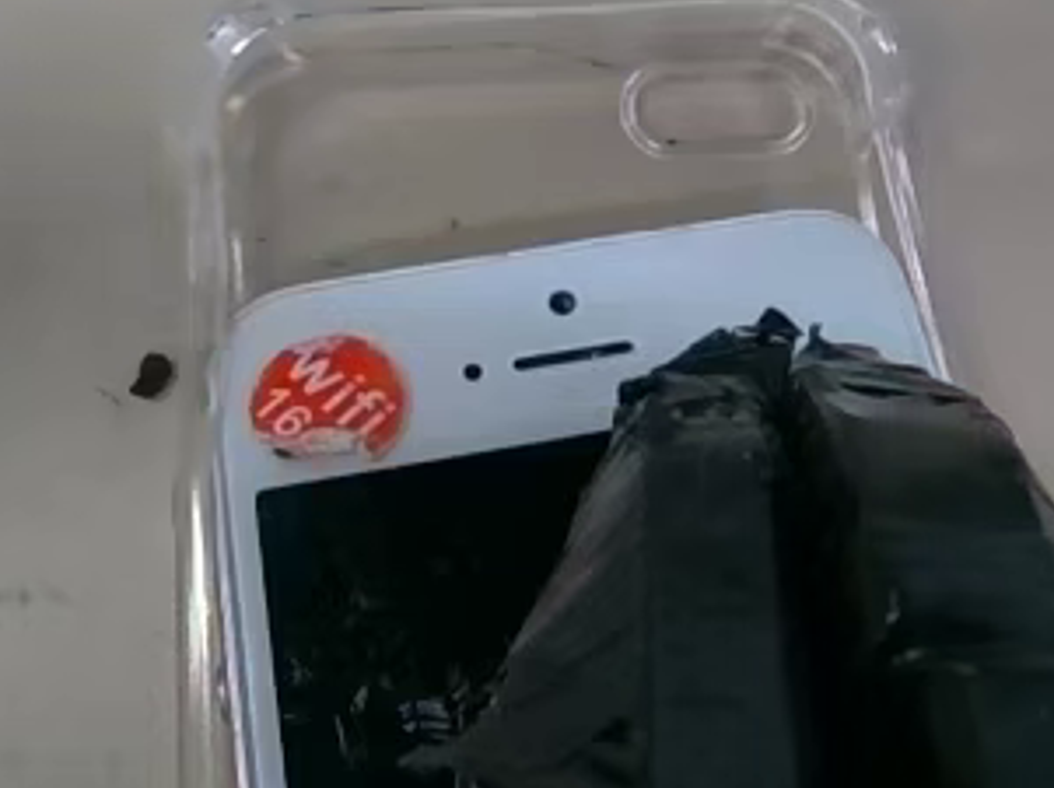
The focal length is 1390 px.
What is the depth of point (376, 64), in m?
0.120
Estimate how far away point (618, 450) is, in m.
0.093
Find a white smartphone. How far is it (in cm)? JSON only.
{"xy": [418, 415], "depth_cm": 10.1}
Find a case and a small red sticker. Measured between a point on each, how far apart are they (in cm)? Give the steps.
Case: pixel (425, 117), depth: about 11.9 cm
Small red sticker: pixel (334, 397), depth: about 10.0 cm
Offset in the image plane: about 2.3 cm
Depth offset = 11.9 - 10.0 = 1.9 cm
Straight-line distance = sqrt(offset in the image plane^2 + depth offset^2) = sqrt(2.3^2 + 1.9^2) = 3.0 cm
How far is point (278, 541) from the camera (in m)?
0.097
